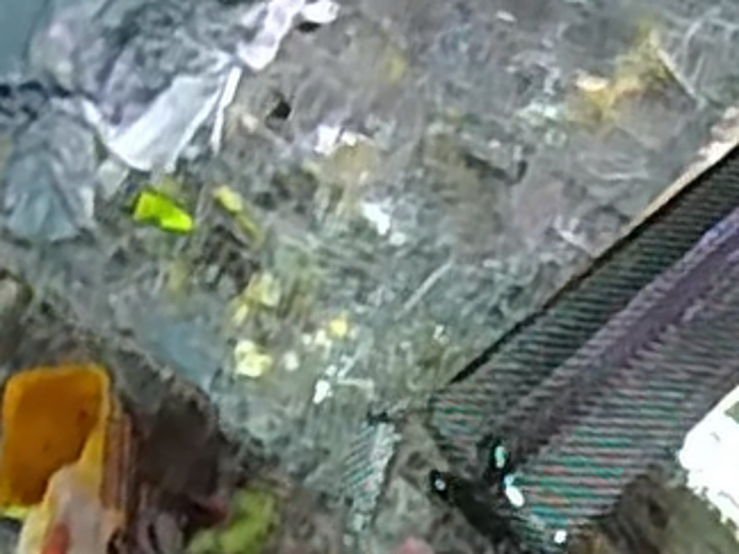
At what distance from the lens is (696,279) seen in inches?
26.86

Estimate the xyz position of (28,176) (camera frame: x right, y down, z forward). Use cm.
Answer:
(-19.7, -5.9, 87.1)

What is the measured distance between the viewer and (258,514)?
4.983 feet

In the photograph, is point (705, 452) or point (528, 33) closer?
point (705, 452)

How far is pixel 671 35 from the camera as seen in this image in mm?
927

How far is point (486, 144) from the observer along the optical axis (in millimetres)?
894

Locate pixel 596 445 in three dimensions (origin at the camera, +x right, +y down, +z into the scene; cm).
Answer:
(10.4, 7.8, 65.8)

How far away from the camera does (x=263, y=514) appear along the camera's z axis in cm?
151.8

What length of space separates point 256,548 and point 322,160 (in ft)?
2.329

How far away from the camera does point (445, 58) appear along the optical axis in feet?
3.057

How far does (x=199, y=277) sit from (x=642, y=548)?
0.986 feet

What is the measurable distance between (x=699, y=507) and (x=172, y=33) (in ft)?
1.531

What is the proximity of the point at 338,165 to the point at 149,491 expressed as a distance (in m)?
0.731

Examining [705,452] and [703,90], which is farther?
[703,90]

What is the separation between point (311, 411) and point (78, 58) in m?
0.269

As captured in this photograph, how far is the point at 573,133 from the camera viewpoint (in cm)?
90.1

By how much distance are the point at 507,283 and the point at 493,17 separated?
8.03 inches

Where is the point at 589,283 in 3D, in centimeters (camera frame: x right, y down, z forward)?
(10.7, 0.4, 69.5)

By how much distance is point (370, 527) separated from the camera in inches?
30.52

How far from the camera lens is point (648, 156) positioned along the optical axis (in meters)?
0.891
